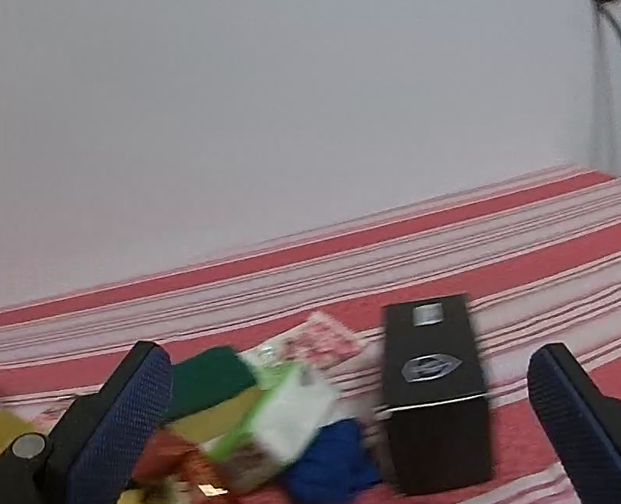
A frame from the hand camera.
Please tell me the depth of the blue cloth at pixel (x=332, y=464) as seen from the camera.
19.8cm
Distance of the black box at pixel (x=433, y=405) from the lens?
16.7cm
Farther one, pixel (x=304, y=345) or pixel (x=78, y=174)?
Pixel (x=78, y=174)
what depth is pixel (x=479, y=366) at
18.1cm
